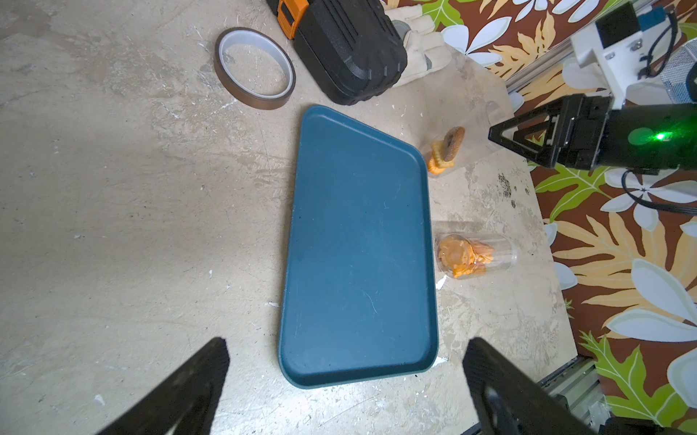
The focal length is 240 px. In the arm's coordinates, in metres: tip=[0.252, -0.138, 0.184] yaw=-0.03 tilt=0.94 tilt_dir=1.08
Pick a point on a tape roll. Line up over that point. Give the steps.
Tape roll: pixel (238, 35)
Going straight down, the gripper lands at: (252, 326)
Offset right in the picture ≈ -0.058 m
Offset up in the picture ≈ 0.298 m
Picture right, in the arm's axes = (cos(yaw), sin(yaw)) = (cos(-0.03), sin(-0.03)) = (1.000, -0.030)
Picture up, in the arm's axes = (-sin(yaw), cos(yaw)) = (0.030, 1.000)
Move = offset right * picture right + offset up * picture up = -0.058 * (1.000, -0.030) + 0.298 * (0.030, 1.000) = (-0.049, 0.300) m
Target = tip + move = (0.252, -0.138) + (-0.049, 0.300) = (0.203, 0.162) m
Distance to move = sqrt((-0.049)^2 + 0.300^2) = 0.304 m
Lined up before moving (within 0.02 m)? 0.304 >= 0.02, so no
